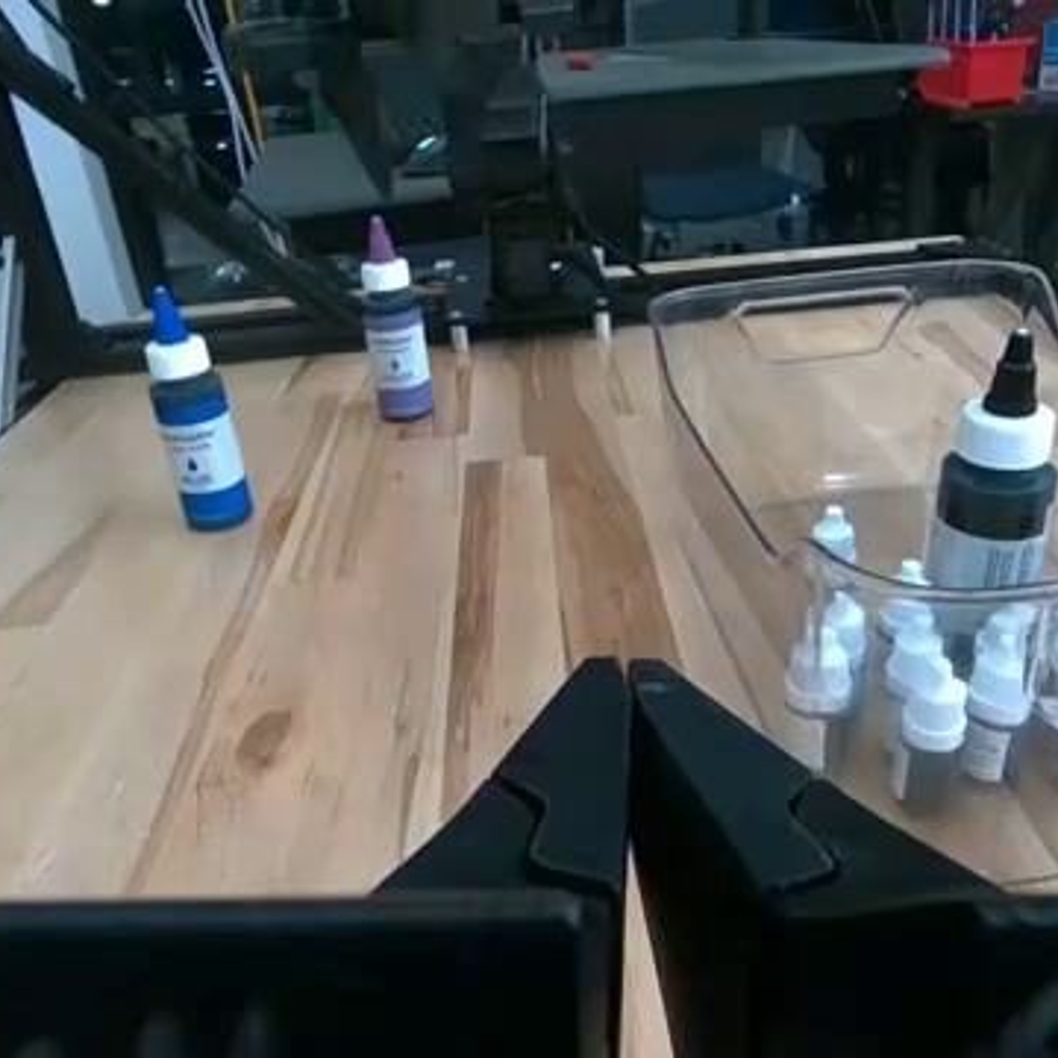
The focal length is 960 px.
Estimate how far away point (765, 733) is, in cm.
32.6
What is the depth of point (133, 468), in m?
0.57
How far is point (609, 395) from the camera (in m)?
0.61
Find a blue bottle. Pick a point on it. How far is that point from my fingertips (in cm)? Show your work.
Where the fingertips would meet: pixel (636, 696), depth ≈ 10.9 cm
Blue bottle: pixel (189, 392), depth ≈ 45.3 cm
Ahead = object depth - fingertip depth = 45.3 - 10.9 = 34.4 cm
Right of the fingertips ≈ -17.9 cm
Down from the fingertips ≈ -8.6 cm
Total distance = √(ahead² + right² + down²) = √(34.4² + (-17.9)² + (-8.6)²) = 39.7 cm
